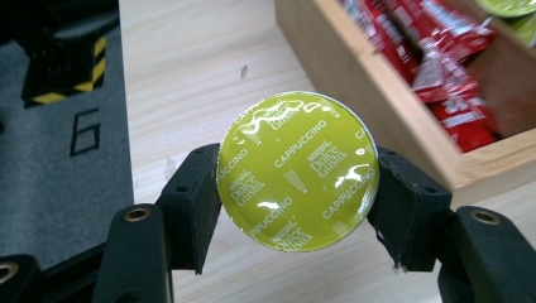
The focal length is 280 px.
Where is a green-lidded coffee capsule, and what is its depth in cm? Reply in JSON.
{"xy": [298, 179], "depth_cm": 8.5}
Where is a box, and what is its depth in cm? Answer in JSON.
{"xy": [352, 75], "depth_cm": 16.0}
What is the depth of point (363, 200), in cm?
8.4
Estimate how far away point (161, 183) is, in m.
0.205
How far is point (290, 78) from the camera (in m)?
0.242
